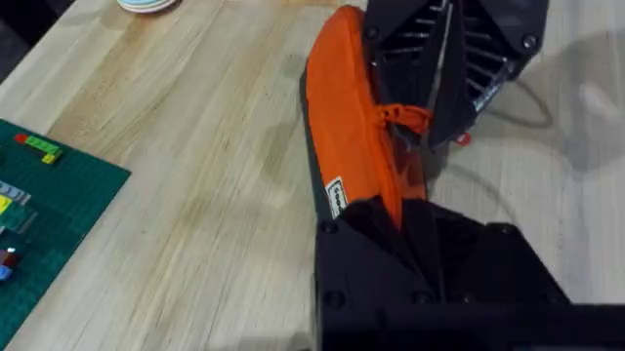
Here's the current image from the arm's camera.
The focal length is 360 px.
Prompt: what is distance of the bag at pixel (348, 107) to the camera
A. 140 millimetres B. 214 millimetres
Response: B

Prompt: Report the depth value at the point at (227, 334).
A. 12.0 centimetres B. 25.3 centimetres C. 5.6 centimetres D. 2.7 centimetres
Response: B

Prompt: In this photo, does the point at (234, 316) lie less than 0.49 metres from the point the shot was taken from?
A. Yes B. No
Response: A

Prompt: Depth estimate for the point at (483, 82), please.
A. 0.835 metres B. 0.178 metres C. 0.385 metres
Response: B

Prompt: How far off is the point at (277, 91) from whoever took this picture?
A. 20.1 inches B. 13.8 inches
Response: B

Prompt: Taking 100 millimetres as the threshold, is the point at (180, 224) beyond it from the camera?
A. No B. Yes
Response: B

